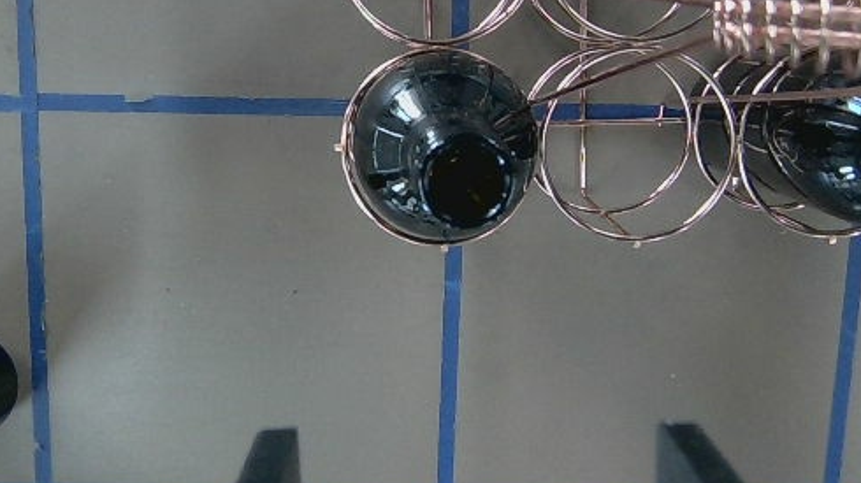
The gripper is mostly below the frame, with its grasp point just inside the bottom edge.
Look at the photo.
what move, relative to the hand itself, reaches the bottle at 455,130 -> Left: 0.1in, up: 2.4in and forward: 2.4in.
